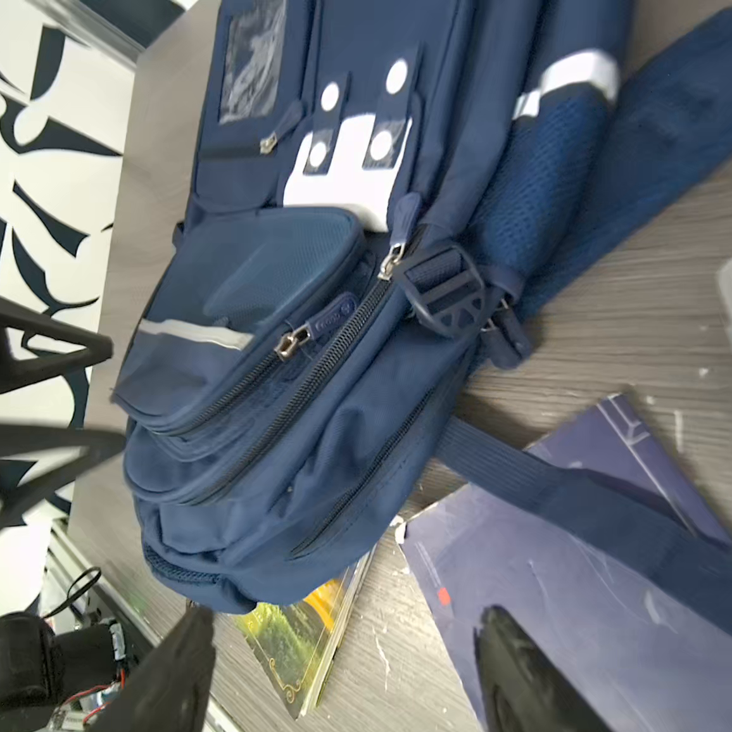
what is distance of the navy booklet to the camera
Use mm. roughly 165 millimeters
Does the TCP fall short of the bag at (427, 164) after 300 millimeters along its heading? no
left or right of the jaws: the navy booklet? right
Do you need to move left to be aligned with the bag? no
